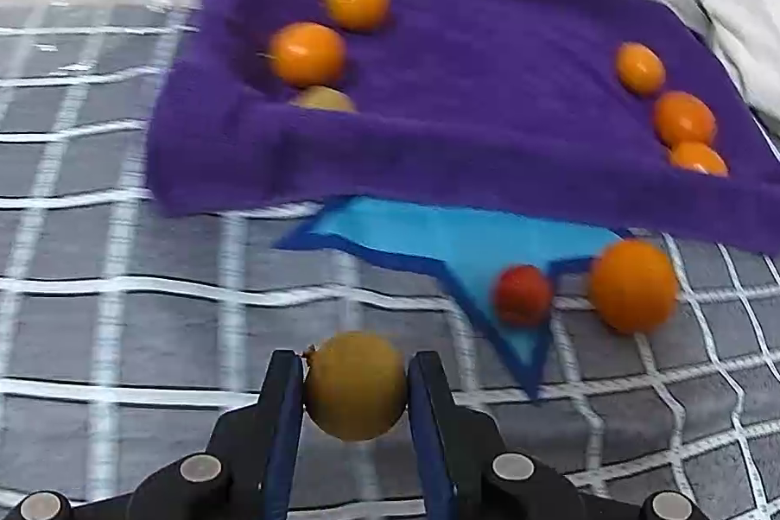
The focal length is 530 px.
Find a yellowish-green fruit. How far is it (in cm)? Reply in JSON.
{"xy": [354, 386], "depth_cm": 11.0}
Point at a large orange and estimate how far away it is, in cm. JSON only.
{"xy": [632, 285], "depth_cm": 18.8}
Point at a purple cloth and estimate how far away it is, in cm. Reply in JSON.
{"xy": [489, 98], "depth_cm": 27.2}
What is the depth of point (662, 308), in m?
0.186
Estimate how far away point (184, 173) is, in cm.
18.3
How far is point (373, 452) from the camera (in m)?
0.156
